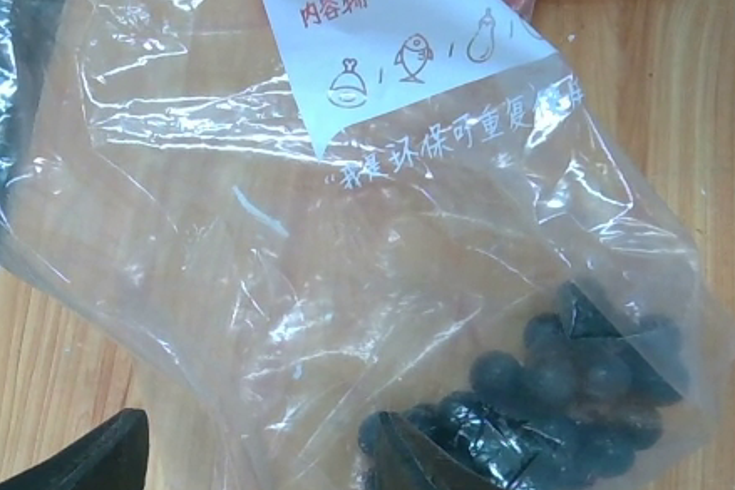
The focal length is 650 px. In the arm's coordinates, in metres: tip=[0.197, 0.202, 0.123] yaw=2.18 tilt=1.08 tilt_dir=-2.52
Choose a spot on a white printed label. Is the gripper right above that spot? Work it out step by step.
White printed label: at (382, 29)
Going straight down, the gripper lands at: (278, 453)
Error right in the picture ≈ 0.032 m
Error up in the picture ≈ 0.101 m
Picture right, in the arm's axes = (cos(yaw), sin(yaw)) = (cos(2.18), sin(2.18)) = (-0.572, 0.820)
Picture up, in the arm's axes = (-sin(yaw), cos(yaw)) = (-0.820, -0.572)
Move = error right · picture right + error up · picture up = 0.032 · (-0.572, 0.820) + 0.101 · (-0.820, -0.572) = (-0.101, -0.032) m
Target = tip + move = (0.197, 0.202) + (-0.101, -0.032) = (0.096, 0.170) m
Length of the move = √((-0.101)² + (-0.032)²) = 0.106 m
Lined up (within 0.02 m)? 0.106 ≥ 0.02, so no
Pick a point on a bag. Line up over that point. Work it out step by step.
Bag: at (315, 179)
Going straight down, the gripper lands at: (278, 453)
Error right in the picture ≈ 0.016 m
Error up in the picture ≈ 0.117 m
Picture right, in the arm's axes = (cos(yaw), sin(yaw)) = (cos(2.18), sin(2.18)) = (-0.572, 0.820)
Picture up, in the arm's axes = (-sin(yaw), cos(yaw)) = (-0.820, -0.572)
Move = error right · picture right + error up · picture up = 0.016 · (-0.572, 0.820) + 0.117 · (-0.820, -0.572) = (-0.105, -0.054) m
Target = tip + move = (0.197, 0.202) + (-0.105, -0.054) = (0.092, 0.148) m
Length of the move = √((-0.105)² + (-0.054)²) = 0.118 m
Lined up before moving (within 0.02 m)? 0.118 ≥ 0.02, so no
